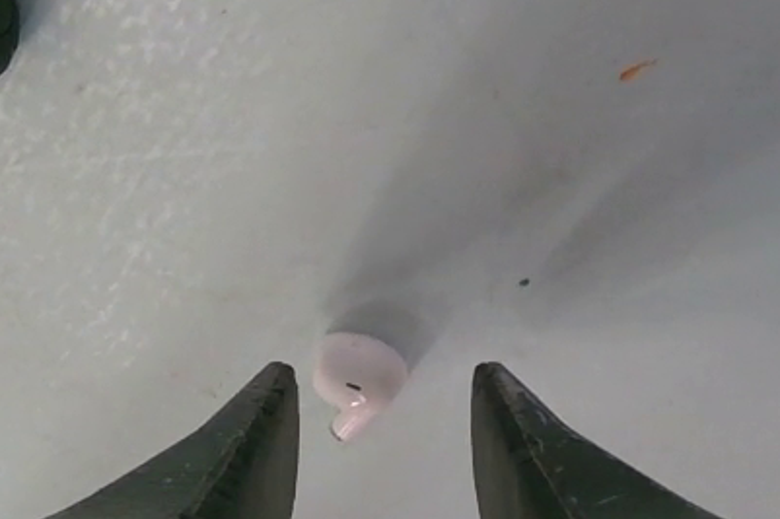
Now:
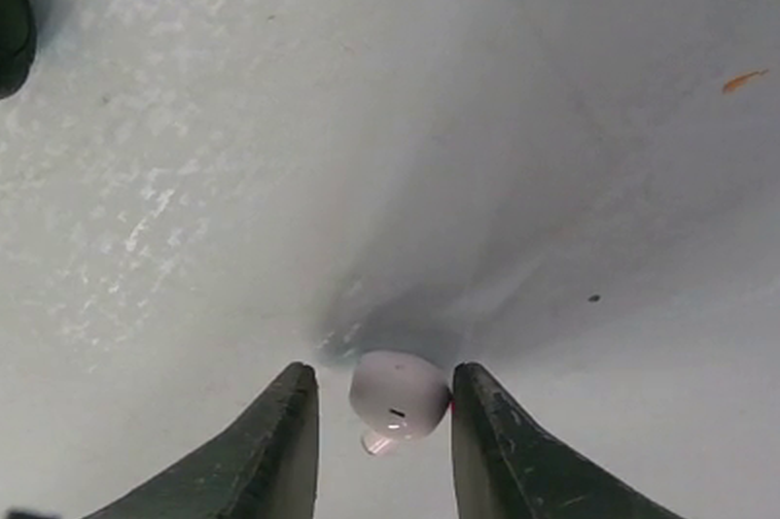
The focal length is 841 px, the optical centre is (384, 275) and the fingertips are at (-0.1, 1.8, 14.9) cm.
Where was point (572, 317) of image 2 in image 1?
[507, 301]
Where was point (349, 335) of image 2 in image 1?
[305, 317]
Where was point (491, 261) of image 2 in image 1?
[429, 244]
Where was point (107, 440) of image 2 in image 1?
[81, 429]
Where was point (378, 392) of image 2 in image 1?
[336, 369]
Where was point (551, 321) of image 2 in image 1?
[488, 305]
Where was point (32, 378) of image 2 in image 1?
[10, 363]
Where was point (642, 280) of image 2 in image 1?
[568, 264]
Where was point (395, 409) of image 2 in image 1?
[352, 383]
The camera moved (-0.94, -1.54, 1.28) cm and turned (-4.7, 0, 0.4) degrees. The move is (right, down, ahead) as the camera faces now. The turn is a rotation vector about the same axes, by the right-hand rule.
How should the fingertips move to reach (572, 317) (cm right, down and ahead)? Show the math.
Match in image 1: (507, 301)
Lens distortion: small
With the camera's turn undone = (507, 301) rotated by (4.7, 0, -0.4) degrees = (507, 231)
Shift in y = 231 - 317 = -86 px
Pixels from centre = 231 - 275 = -44 px
Depth = (focal length * move down - pixels from centre * move ahead) / shift = (841 * (-1.54) - (-44) * 1.28) / (-86) = (-1295.14 - (-56.32)) / (-86) = -1238.82 / (-86) = 14.4 cm
Right of the camera = (x - centre x) * depth / focal length = (572 - 384) * 14.4 / 841 = 3.2 cm
Down from the camera = (y - centre y) * depth / focal length = (317 - 275) * 14.4 / 841 = 0.7 cm
Offset = (right, down, depth) - fingertips = (3.2, 0.7, 14.4) - (-0.1, 1.8, 14.9) = (3.3, -1.1, -0.5) cm
Between the fingers? maybe
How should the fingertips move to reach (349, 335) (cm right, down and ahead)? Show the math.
Match in image 1: (305, 317)
Lens distortion: small
With the camera's turn undone = (305, 317) rotated by (4.7, 0, -0.4) degrees = (305, 249)
Shift in y = 249 - 335 = -86 px
Pixels from centre = 249 - 275 = -26 px
Depth = (focal length * move down - pixels from centre * move ahead) / shift = (841 * (-1.54) - (-26) * 1.28) / (-86) = (-1295.14 - (-33.28)) / (-86) = -1261.86 / (-86) = 14.7 cm
Right of the camera = (x - centre x) * depth / focal length = (349 - 384) * 14.7 / 841 = -0.6 cm
Down from the camera = (y - centre y) * depth / focal length = (335 - 275) * 14.7 / 841 = 1.0 cm
Offset = (right, down, depth) - fingertips = (-0.6, 1.0, 14.7) - (-0.1, 1.8, 14.9) = (-0.5, -0.8, -0.2) cm
Between the fingers? yes
